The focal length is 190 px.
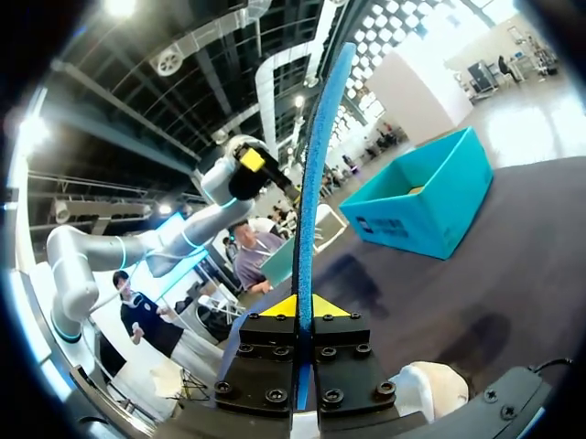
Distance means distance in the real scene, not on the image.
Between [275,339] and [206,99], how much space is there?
6286mm

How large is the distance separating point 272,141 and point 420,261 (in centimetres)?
825.9

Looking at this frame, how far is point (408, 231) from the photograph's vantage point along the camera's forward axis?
1.108 feet

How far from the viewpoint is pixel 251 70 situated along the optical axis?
4.21m

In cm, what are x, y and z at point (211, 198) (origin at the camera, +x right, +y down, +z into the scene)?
(-25.9, -7.4, 48.4)

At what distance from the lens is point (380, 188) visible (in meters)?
0.62

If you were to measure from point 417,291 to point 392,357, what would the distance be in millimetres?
123

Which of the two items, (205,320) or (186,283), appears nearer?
(205,320)

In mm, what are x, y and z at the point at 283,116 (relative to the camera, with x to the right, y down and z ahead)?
(-984, -4727, 7437)

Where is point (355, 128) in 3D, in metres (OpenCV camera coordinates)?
(1.983, -3.853, 6.845)

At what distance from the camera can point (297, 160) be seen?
7.89m

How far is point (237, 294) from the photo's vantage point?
462.1 centimetres

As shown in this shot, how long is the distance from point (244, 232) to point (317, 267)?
1022 millimetres

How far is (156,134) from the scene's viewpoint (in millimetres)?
3816

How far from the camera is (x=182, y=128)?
176.93 inches

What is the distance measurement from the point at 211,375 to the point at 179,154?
6.51 metres

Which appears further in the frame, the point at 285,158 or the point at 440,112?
the point at 285,158

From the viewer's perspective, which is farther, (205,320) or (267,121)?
(267,121)

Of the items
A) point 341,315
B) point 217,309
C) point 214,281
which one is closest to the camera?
point 341,315

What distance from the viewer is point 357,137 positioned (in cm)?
692.8

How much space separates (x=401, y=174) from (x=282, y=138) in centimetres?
813.8

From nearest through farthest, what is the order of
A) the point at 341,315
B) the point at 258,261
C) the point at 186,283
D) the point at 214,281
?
the point at 341,315
the point at 258,261
the point at 186,283
the point at 214,281

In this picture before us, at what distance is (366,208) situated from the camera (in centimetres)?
43.6
